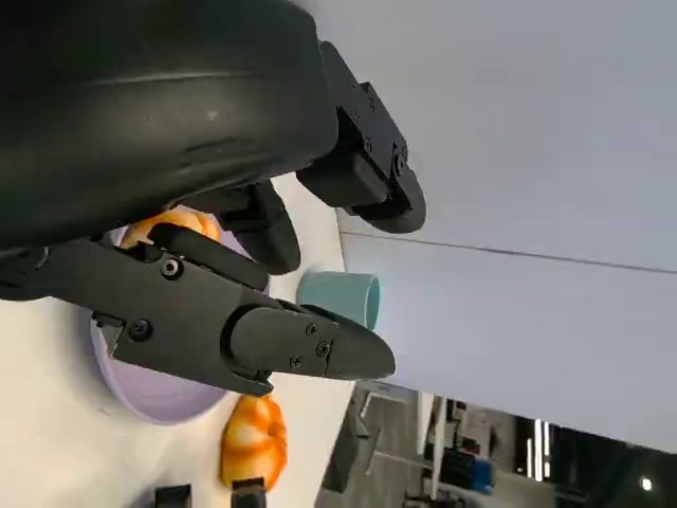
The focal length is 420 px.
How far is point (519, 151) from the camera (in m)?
0.490
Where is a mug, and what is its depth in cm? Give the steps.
Location: (340, 298)
Edge pixels: (301, 277), (378, 304)
Size in pixels = √((378 − 301)² + (304 − 277)²) = 82 px
Physical size ≈ 11.4 cm
Depth = focal length × physical size ÷ size in pixels = 420 × 11.4 ÷ 82 = 58.4 cm
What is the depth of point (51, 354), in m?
0.241
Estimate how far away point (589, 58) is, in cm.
40.4
